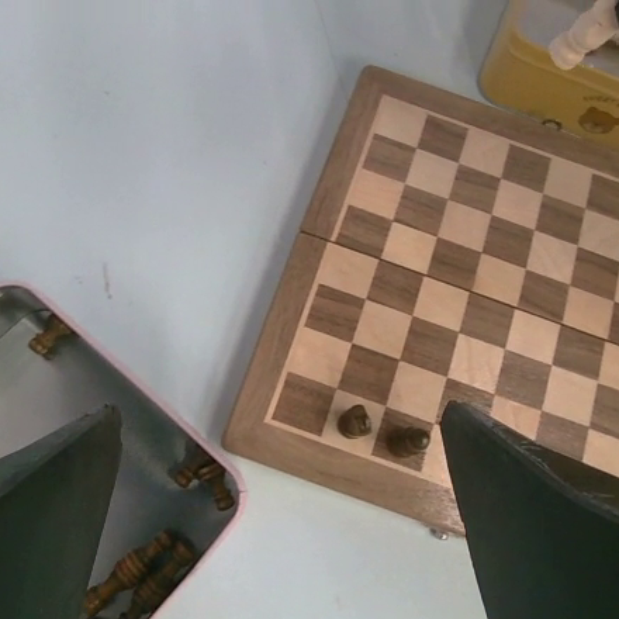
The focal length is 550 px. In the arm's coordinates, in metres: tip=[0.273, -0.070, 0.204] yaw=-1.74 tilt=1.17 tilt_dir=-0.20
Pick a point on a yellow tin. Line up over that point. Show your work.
Yellow tin: pixel (598, 106)
Where the gripper would land: (266, 457)
Error right in the picture ≈ 0.230 m
Error up in the picture ≈ 0.239 m
Picture right, in the arm's axes = (cos(yaw), sin(yaw)) = (cos(-1.74), sin(-1.74)) = (-0.168, -0.986)
Picture up, in the arm's axes = (-sin(yaw), cos(yaw)) = (0.986, -0.168)
Move = error right × picture right + error up × picture up = 0.230 × (-0.168, -0.986) + 0.239 × (0.986, -0.168) = (0.197, -0.267) m
Target = tip + move = (0.273, -0.070) + (0.197, -0.267) = (0.470, -0.337) m
Length of the move = √(0.197² + (-0.267)²) = 0.332 m
Already lined up (within 0.02 m)? 0.332 ≥ 0.02, so no
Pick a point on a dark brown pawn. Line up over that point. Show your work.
Dark brown pawn: pixel (355, 422)
Where the gripper would land: (266, 457)
Error right in the picture ≈ 0.044 m
Error up in the picture ≈ 0.015 m
Picture right, in the arm's axes = (cos(yaw), sin(yaw)) = (cos(-1.74), sin(-1.74)) = (-0.168, -0.986)
Picture up, in the arm's axes = (-sin(yaw), cos(yaw)) = (0.986, -0.168)
Move = error right × picture right + error up × picture up = 0.044 × (-0.168, -0.986) + 0.015 × (0.986, -0.168) = (0.007, -0.046) m
Target = tip + move = (0.273, -0.070) + (0.007, -0.046) = (0.280, -0.116) m
Length of the move = √(0.007² + (-0.046)²) = 0.047 m
Already lined up (within 0.02 m)? 0.047 ≥ 0.02, so no
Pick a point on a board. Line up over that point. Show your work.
Board: pixel (476, 260)
Where the gripper would land: (266, 457)
Error right in the picture ≈ 0.133 m
Error up in the picture ≈ 0.122 m
Picture right, in the arm's axes = (cos(yaw), sin(yaw)) = (cos(-1.74), sin(-1.74)) = (-0.168, -0.986)
Picture up, in the arm's axes = (-sin(yaw), cos(yaw)) = (0.986, -0.168)
Move = error right × picture right + error up × picture up = 0.133 × (-0.168, -0.986) + 0.122 × (0.986, -0.168) = (0.098, -0.152) m
Target = tip + move = (0.273, -0.070) + (0.098, -0.152) = (0.371, -0.222) m
Length of the move = √(0.098² + (-0.152)²) = 0.181 m
Already lined up (within 0.02 m)? 0.181 ≥ 0.02, so no
